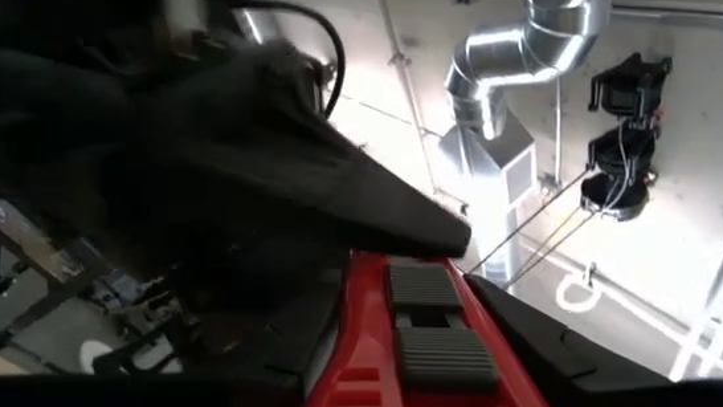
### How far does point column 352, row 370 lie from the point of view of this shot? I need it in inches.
About 2.6 inches

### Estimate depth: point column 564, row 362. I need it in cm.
About 6.1 centimeters

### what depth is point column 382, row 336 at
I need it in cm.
About 7.4 centimeters

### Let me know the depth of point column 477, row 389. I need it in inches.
About 2.4 inches

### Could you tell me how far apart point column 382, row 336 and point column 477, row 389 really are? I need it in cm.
About 1.9 centimeters

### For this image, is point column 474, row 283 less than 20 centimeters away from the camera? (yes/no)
Yes

